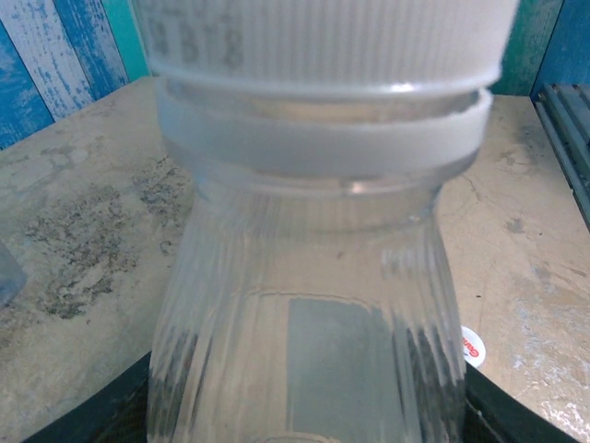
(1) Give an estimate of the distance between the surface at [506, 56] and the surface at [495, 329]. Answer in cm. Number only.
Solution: 51.4
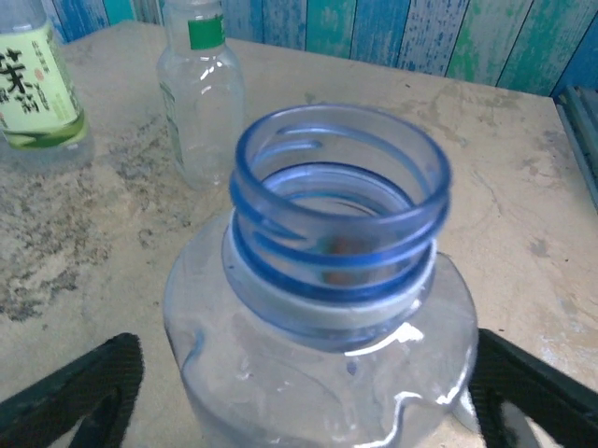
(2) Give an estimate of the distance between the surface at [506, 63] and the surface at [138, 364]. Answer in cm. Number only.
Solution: 65.0
